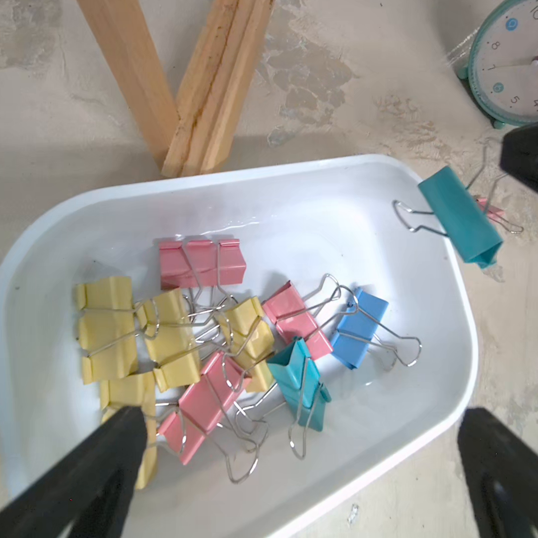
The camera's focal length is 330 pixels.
<question>what sideways move puts the gripper in line with the wooden easel?</question>
<answer>Left by 6.5 cm</answer>
<question>Tell the distance of the fingers tips to the blue clip at (290, 363).</question>
<answer>11.0 cm</answer>
<question>In the picture from the camera on the wrist, what's the up/down difference between the wooden easel and the gripper's direction line?</question>
<answer>Up by 5.4 cm</answer>
<question>fingertips to the wooden easel, forward component along the tool axis only?</question>
<answer>12.7 cm</answer>
